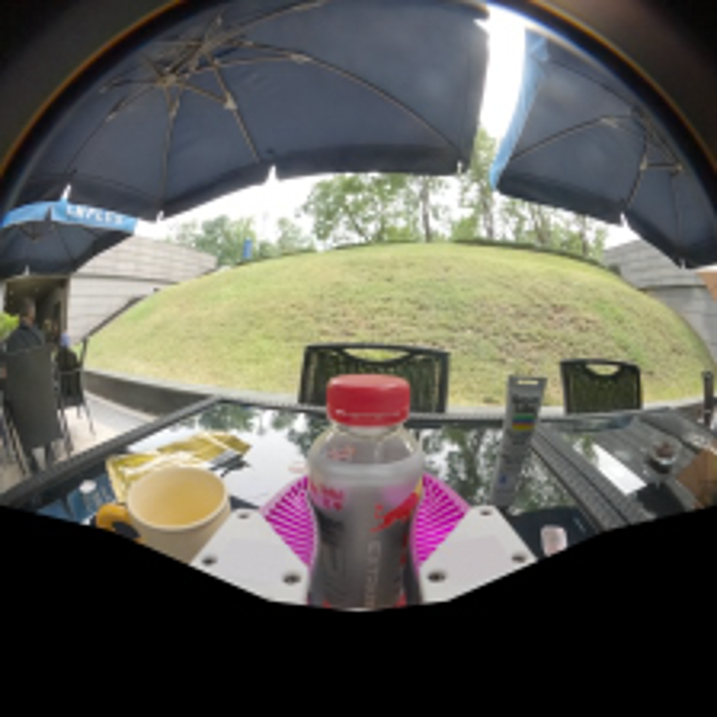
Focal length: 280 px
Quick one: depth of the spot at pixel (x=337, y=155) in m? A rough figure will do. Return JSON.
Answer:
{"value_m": 1.4}
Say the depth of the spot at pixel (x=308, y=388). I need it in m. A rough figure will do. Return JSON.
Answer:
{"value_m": 0.9}
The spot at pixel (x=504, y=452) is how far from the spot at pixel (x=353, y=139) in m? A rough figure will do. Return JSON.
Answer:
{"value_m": 1.8}
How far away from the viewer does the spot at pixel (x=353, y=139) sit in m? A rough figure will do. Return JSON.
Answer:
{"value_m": 1.3}
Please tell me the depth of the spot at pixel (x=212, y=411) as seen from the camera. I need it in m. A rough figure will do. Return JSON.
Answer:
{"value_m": 0.6}
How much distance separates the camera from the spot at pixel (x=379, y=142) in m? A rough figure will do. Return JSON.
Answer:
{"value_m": 1.4}
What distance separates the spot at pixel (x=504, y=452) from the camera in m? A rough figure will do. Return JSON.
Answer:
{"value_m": 0.3}
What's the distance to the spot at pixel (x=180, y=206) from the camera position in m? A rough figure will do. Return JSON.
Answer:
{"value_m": 1.7}
